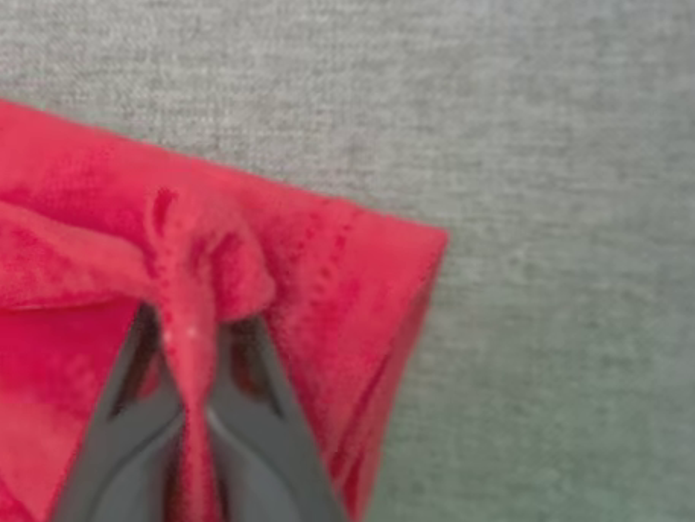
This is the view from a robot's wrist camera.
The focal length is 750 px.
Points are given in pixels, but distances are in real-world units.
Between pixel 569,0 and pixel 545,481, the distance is 7cm.
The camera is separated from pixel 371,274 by 11cm.
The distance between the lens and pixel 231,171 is 12cm.
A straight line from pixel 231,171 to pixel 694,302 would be 7cm long.
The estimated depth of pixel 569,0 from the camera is 12cm.
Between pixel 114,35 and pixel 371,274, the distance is 6cm.
